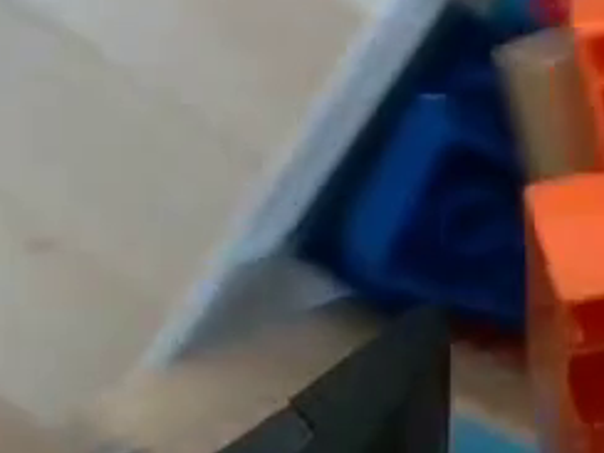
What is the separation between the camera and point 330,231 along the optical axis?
0.15 m

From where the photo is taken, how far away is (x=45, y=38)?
197 millimetres

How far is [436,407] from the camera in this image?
3.75 inches

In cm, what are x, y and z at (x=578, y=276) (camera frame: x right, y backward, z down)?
(2.9, -8.1, 0.5)

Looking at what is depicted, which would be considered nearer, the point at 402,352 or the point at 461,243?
the point at 402,352

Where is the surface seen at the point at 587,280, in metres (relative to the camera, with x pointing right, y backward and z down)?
(0.029, -0.080, 0.006)

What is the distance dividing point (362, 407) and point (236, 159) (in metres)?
0.13

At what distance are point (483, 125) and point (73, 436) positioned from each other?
0.490 ft

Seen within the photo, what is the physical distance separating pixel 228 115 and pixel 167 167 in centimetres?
1.9

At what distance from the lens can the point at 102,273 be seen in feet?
0.70

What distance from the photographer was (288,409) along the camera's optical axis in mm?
78

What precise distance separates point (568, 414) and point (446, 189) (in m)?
0.05

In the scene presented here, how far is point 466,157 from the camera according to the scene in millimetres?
128

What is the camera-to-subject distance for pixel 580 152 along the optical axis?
0.344 feet

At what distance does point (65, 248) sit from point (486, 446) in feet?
0.39

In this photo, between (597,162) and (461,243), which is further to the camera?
(461,243)

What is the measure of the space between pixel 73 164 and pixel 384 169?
97 mm

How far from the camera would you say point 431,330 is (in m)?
0.10

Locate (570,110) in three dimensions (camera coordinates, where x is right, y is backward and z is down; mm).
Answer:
(36, -104, -16)

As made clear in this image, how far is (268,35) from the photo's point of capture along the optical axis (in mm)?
187
